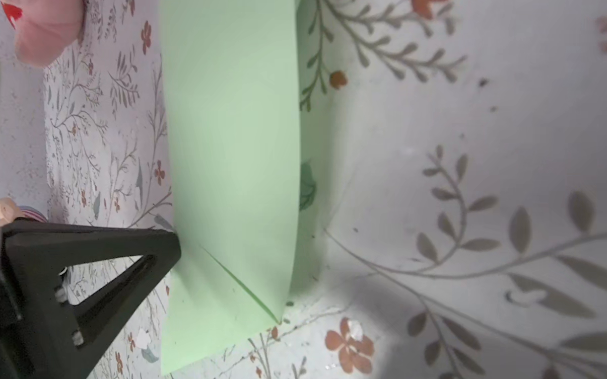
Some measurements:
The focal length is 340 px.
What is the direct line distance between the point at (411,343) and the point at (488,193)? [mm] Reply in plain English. The distance is about 41 mm.
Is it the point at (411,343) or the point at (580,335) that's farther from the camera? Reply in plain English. The point at (411,343) is the farther one.
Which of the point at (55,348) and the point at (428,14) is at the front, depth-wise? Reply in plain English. The point at (428,14) is in front.
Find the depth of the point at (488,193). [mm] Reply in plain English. Somewhere near 83 mm.
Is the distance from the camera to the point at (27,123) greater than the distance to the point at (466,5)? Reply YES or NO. YES
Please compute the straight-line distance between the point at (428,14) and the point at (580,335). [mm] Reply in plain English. I'd say 71 mm.
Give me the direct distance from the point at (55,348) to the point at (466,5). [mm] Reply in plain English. About 165 mm apart.
